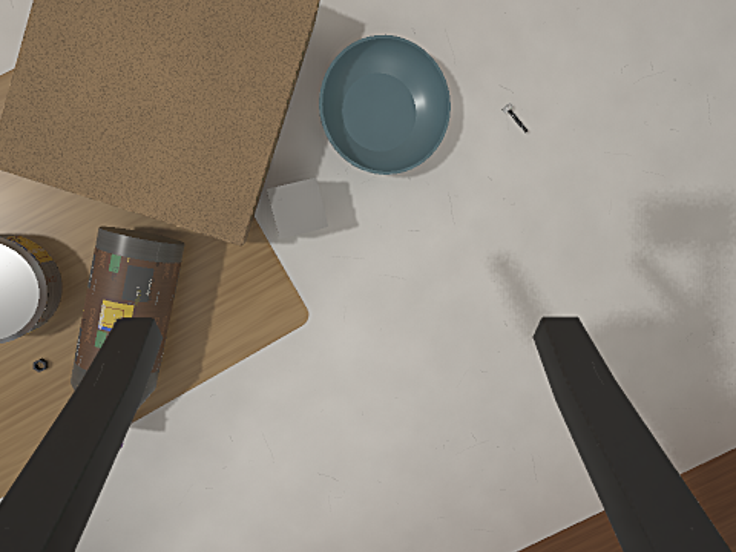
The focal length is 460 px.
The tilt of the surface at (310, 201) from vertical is 90°.
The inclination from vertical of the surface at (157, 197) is 90°.
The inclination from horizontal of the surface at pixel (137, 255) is 11°.
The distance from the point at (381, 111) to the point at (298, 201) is 11.8 cm.
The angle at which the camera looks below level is 76°.
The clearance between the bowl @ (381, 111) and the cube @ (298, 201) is 2.9 cm.
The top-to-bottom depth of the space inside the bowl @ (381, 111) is 2.5 cm.
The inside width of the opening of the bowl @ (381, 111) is 10.8 cm.
